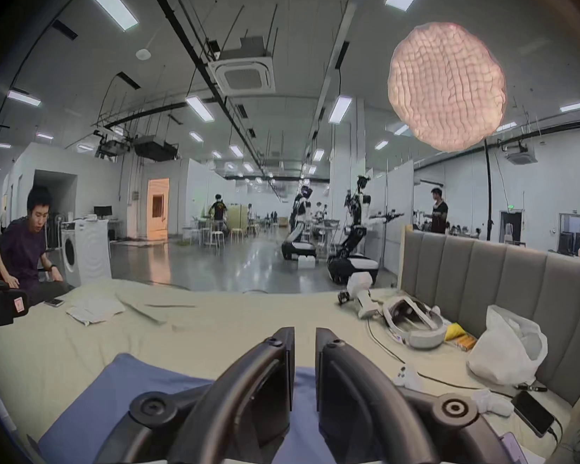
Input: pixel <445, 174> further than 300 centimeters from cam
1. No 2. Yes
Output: 2. Yes
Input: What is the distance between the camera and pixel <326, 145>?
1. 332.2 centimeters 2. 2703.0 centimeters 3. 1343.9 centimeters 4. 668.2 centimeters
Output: 4. 668.2 centimeters
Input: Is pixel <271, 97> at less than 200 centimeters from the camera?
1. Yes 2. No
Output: 2. No
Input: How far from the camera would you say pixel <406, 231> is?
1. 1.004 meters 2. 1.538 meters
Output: 1. 1.004 meters
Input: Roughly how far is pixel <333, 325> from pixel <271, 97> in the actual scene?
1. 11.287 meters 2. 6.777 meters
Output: 2. 6.777 meters
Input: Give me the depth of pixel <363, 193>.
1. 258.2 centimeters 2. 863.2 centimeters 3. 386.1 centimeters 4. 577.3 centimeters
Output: 1. 258.2 centimeters
